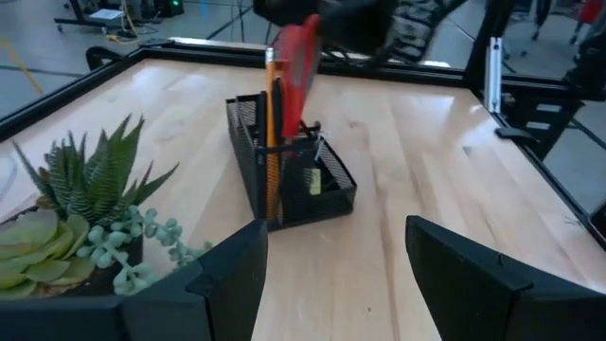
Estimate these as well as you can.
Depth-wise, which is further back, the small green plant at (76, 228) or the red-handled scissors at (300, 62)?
The red-handled scissors is farther.
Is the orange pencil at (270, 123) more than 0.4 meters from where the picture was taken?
no
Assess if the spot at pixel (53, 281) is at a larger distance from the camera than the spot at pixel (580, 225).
no
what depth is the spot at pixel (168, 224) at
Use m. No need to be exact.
Somewhere near 0.23 meters.
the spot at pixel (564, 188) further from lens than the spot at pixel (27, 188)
yes
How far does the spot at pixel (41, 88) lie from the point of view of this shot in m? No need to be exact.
About 2.41 meters.
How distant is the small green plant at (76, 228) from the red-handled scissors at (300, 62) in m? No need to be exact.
Straight line: 0.21 meters.
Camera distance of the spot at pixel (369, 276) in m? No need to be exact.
Roughly 0.27 meters.
